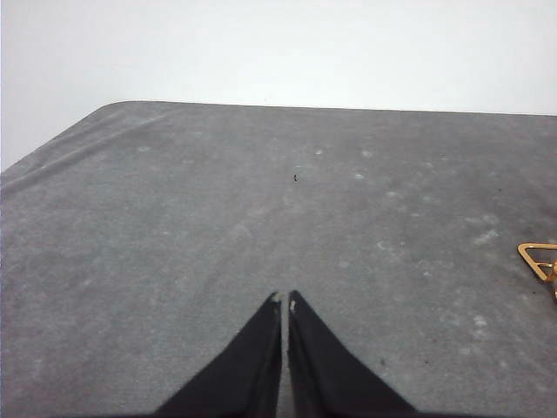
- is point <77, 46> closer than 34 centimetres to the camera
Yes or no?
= No
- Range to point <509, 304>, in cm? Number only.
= 30.3
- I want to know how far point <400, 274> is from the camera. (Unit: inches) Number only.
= 13.0
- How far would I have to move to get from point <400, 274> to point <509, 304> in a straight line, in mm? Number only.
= 81
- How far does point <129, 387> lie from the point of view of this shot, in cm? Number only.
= 23.9
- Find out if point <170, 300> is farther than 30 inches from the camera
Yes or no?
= No
